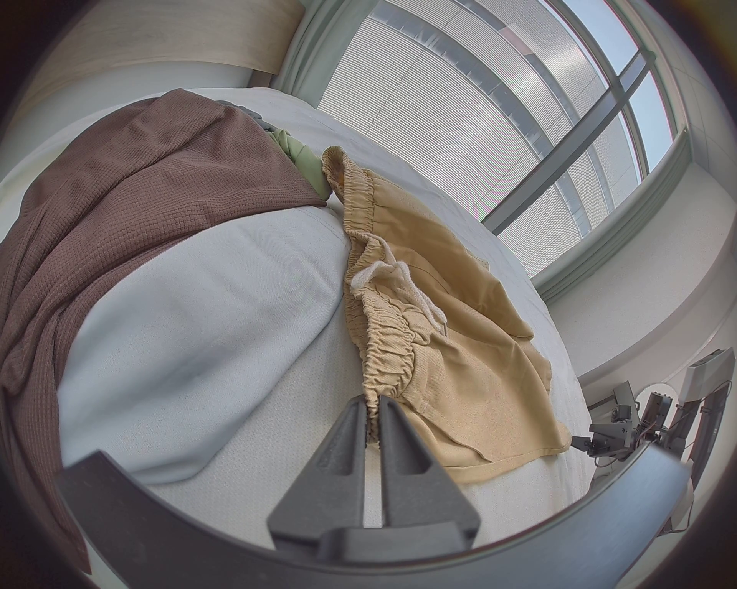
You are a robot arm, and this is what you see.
please estimate depth for pixel (544, 270) Answer: 1360 mm
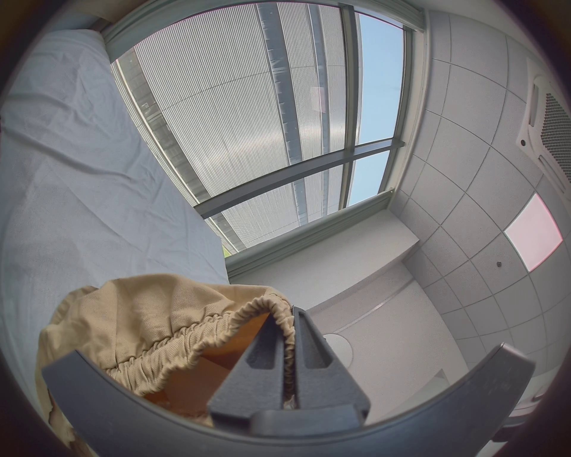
please estimate depth for pixel (388, 344) Answer: 1750 mm
